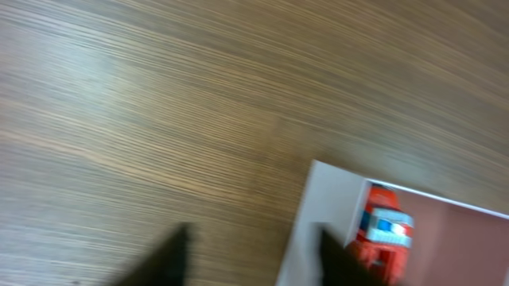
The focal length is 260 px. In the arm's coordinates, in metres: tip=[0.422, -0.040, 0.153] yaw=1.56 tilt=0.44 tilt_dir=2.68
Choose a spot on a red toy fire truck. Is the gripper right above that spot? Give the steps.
Red toy fire truck: at (378, 247)
Where the gripper would land: (221, 167)
Offset right in the image: about 0.129 m
Offset up in the image: about -0.063 m
Image right, in the arm's axes = (cos(yaw), sin(yaw)) = (cos(1.56), sin(1.56)) = (0.011, 1.000)
Image up, in the arm's axes = (-sin(yaw), cos(yaw)) = (-1.000, 0.011)
Move = offset right * image right + offset up * image up = 0.129 * (0.011, 1.000) + (-0.063) * (-1.000, 0.011) = (0.064, 0.128) m
Target = tip + move = (0.422, -0.040) + (0.064, 0.128) = (0.486, 0.088) m
Length of the move = sqrt(0.064^2 + 0.128^2) = 0.143 m
Lined up (within 0.02 m)? 0.143 >= 0.02, so no
